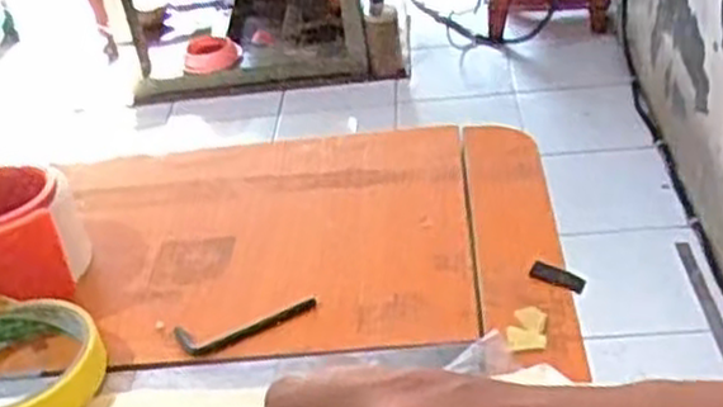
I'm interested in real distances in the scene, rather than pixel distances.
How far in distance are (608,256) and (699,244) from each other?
21.7 cm

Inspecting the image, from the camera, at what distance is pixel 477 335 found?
0.48 m

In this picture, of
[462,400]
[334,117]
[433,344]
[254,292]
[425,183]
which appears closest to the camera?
[462,400]

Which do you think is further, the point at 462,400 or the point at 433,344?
the point at 433,344

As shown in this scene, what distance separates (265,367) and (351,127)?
2.12m

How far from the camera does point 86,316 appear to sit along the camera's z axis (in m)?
0.51

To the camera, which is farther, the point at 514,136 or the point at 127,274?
the point at 514,136

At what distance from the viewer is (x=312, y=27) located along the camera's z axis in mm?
2844

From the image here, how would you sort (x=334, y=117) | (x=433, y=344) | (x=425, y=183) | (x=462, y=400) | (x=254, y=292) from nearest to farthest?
(x=462, y=400), (x=433, y=344), (x=254, y=292), (x=425, y=183), (x=334, y=117)

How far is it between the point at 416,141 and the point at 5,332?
29.3 centimetres

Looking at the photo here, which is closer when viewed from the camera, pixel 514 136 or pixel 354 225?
pixel 354 225

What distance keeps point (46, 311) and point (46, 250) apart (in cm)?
3.4

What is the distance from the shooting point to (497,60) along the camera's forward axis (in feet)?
9.23

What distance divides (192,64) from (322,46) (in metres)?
0.41

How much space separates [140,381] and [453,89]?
231.5 cm

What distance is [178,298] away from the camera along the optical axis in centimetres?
53.9

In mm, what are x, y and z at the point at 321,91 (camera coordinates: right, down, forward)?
(-114, -319, 2691)

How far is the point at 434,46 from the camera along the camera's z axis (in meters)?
2.90

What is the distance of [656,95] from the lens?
90.12 inches

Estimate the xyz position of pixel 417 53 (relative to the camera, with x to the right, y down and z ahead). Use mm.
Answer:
(172, -456, 2869)

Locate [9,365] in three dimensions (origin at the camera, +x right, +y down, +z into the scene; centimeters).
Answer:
(-19.3, 8.9, 51.1)

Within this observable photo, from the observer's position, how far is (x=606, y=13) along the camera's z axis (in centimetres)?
279.2

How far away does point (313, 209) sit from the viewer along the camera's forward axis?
59.7cm
